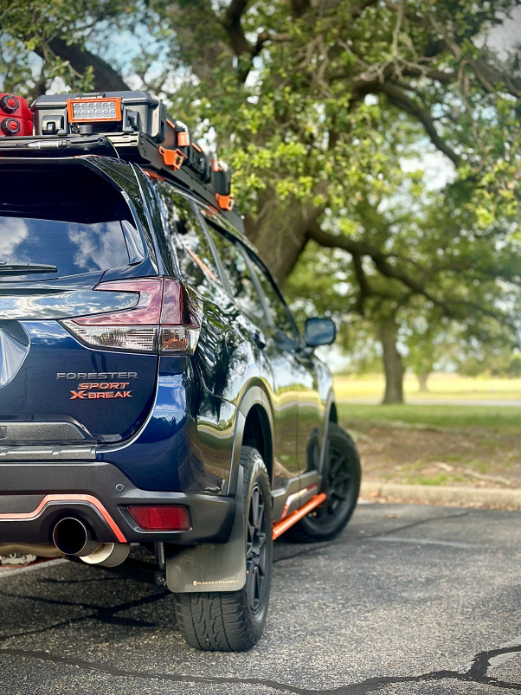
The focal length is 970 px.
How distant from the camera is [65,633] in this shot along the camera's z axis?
458 centimetres

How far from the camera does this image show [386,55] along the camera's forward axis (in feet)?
36.8

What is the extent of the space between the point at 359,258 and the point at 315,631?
63.9ft

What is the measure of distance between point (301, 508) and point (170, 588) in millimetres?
2043

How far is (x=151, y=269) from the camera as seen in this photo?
377 centimetres

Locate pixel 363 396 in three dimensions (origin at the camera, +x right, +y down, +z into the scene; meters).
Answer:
(5.95, 2.86, 56.04)

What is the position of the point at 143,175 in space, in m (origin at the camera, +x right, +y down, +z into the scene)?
(-0.49, -0.72, 4.03)

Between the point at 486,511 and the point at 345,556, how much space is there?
2668 mm

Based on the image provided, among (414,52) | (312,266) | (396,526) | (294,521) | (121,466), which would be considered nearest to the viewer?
(121,466)

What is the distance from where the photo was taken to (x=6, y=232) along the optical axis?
12.8ft

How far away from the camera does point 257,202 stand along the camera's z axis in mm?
12416

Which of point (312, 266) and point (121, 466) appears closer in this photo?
point (121, 466)

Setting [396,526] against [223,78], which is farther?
[223,78]

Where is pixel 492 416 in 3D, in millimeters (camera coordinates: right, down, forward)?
(6091, 1815, 25302)

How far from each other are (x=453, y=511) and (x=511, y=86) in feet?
19.4

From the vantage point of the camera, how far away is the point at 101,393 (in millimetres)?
3650

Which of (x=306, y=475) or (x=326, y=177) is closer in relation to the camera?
(x=306, y=475)

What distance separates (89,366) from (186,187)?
134 cm

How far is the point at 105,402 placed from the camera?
366 centimetres

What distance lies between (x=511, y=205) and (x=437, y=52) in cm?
313

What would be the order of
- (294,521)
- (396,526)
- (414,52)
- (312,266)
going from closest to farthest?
1. (294,521)
2. (396,526)
3. (414,52)
4. (312,266)

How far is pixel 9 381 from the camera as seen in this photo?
12.1 ft

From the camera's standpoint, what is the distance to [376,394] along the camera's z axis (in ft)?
201
